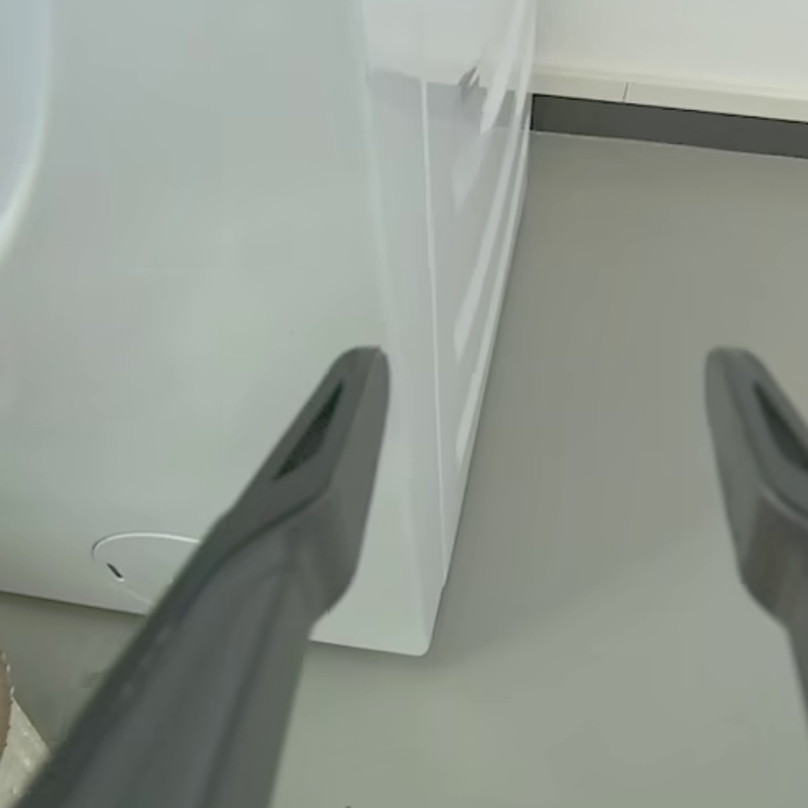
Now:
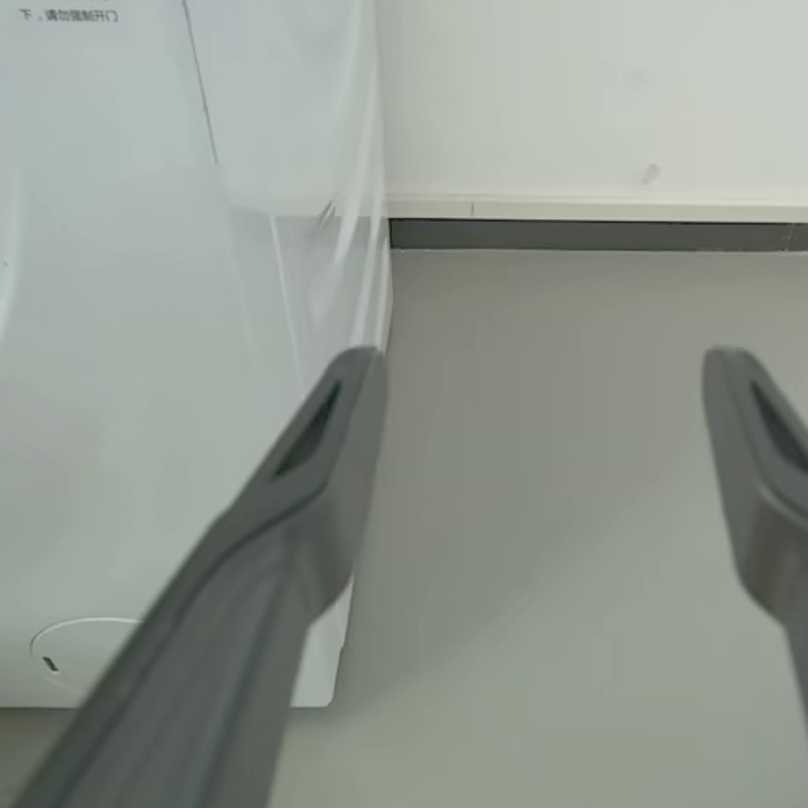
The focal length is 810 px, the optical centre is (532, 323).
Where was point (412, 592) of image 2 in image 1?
[522, 530]
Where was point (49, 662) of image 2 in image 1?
[114, 570]
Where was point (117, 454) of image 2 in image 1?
[184, 355]
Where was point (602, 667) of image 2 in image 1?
[738, 654]
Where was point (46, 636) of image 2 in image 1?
[109, 544]
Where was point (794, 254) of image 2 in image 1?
out of view
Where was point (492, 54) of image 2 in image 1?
out of view
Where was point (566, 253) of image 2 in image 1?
[727, 154]
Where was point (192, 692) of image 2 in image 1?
on the gripper
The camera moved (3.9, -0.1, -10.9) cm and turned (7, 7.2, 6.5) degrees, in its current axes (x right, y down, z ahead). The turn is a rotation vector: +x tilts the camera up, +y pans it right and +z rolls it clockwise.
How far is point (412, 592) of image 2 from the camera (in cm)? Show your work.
Match in image 1: (522, 530)
Lens distortion: small
Without the rotation = (522, 530) rotated by (-7, -7.2, -6.5) degrees = (448, 647)
Disparity in y = 647 − 592 = 55 px
Pixels from centre = 647 − 323 = 324 px
Depth = (focal length × move down − pixels from centre × move ahead) ÷ disparity = (810 × (-0.1) − 324 × (-10.9)) ÷ 55 = (-81 − (-3531.6)) ÷ 55 = 3450.6 ÷ 55 = 62.7 cm
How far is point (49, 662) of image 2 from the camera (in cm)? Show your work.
Match in image 1: (114, 570)
Lens distortion: too large to triangulate
Depth by eye ≈ 47.6 cm
